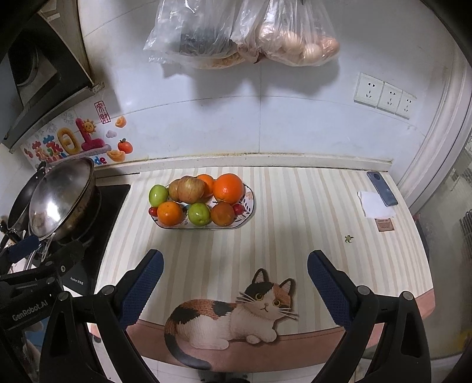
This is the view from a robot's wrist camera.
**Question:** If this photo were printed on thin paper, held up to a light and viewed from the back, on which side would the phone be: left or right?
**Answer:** left

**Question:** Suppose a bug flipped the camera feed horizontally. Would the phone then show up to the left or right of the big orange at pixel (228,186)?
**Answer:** left

